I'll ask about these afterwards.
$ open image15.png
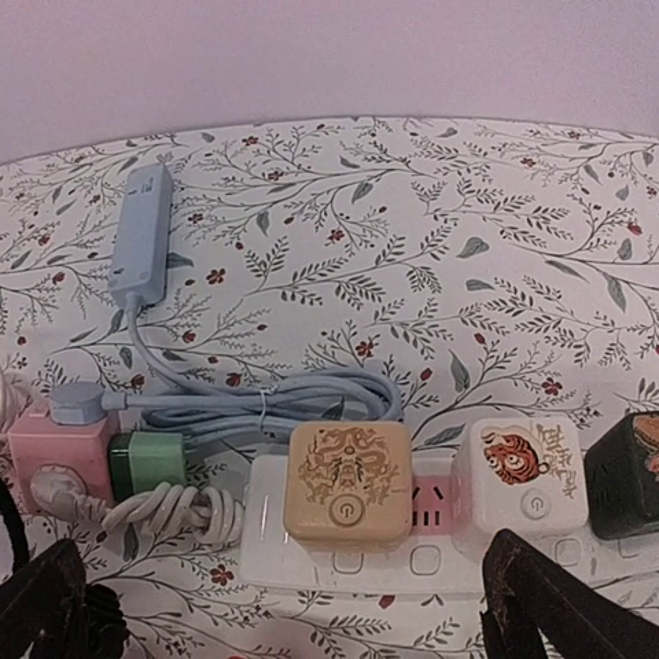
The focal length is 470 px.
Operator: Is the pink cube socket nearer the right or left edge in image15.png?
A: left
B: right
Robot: A
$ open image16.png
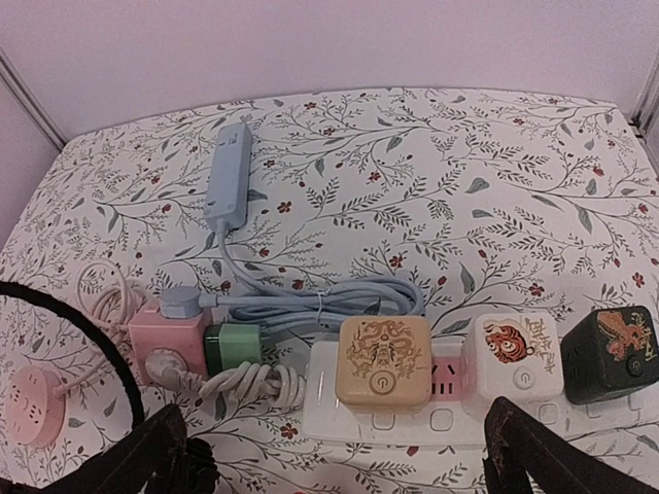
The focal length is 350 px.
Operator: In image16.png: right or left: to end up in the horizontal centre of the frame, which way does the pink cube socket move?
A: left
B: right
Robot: B
